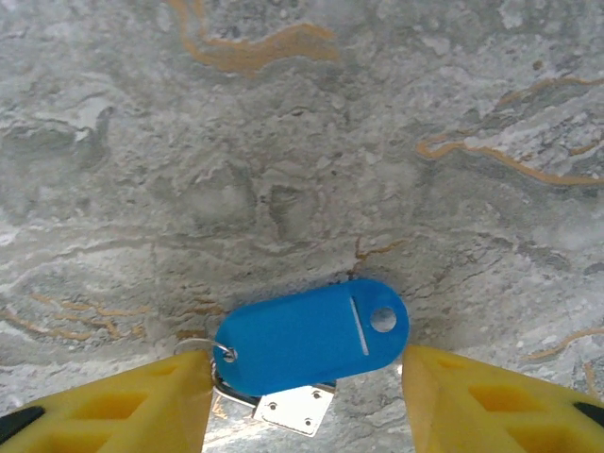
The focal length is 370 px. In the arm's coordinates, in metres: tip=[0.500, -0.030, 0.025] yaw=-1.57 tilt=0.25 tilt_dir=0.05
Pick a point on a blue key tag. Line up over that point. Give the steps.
Blue key tag: at (311, 336)
Spot straight below the gripper: (307, 366)
Gap right in the image ≈ 0.001 m
Gap up in the image ≈ 0.008 m
Image right, in the arm's axes = (cos(yaw), sin(yaw)) = (cos(-1.57), sin(-1.57)) = (0.001, -1.000)
Image up, in the arm's axes = (-sin(yaw), cos(yaw)) = (1.000, 0.001)
Move = gap right × image right + gap up × image up = 0.001 × (0.001, -1.000) + 0.008 × (1.000, 0.001) = (0.008, -0.001) m
New position = tip + move = (0.500, -0.030) + (0.008, -0.001) = (0.508, -0.031) m
Length of the move = √(0.008² + (-0.001)²) = 0.008 m
Lined up to begin with (within 0.02 m)? 0.008 < 0.02, so yes
